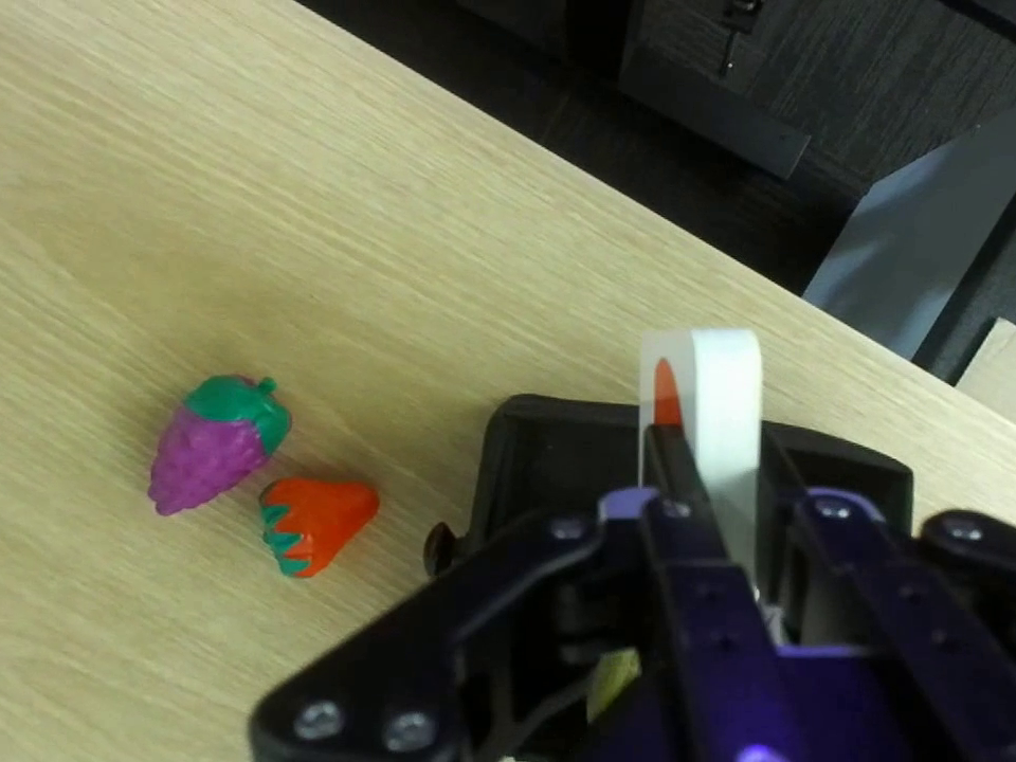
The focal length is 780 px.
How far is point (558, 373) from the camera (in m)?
0.367
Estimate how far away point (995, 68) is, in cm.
115.5
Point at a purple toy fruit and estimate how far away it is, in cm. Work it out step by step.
Position in the image: (213, 446)
Edges: (148, 489), (273, 391)
Size in pixels = sqrt((273 - 148)**2 + (489 - 391)**2) = 159 px
Physical size ~ 6.9 cm
Depth = focal length * physical size / size in pixels = 780 * 6.9 / 159 = 33.8 cm
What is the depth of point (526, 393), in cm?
36.9
